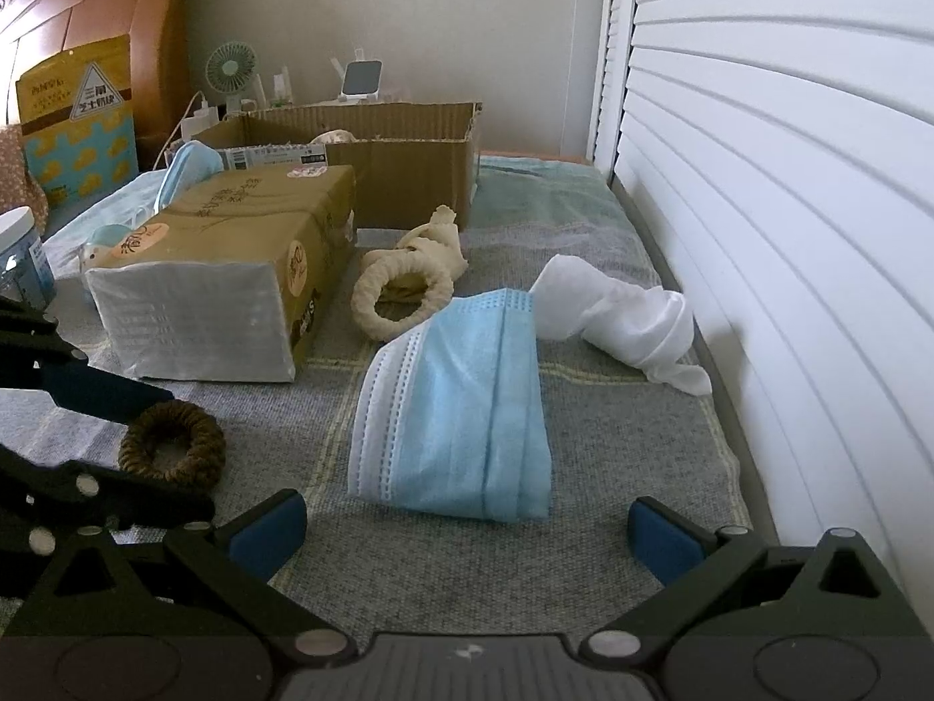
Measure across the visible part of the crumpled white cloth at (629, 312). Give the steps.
Physical size ≈ 3.2 cm
Edge pixels: (614, 357), (639, 287)
Apparent size = √((639 − 614)² + (357 − 287)²) = 74 px
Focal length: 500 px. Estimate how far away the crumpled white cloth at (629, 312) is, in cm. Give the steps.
Depth = focal length × physical size / apparent size = 500 × 3.2 / 74 = 21.6 cm
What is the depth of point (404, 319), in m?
0.22
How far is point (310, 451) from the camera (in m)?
0.17
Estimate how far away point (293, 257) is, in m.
0.18
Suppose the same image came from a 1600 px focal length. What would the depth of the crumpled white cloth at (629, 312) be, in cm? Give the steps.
Depth = focal length × physical size / apparent size = 1600 × 3.2 / 74 = 69.2 cm
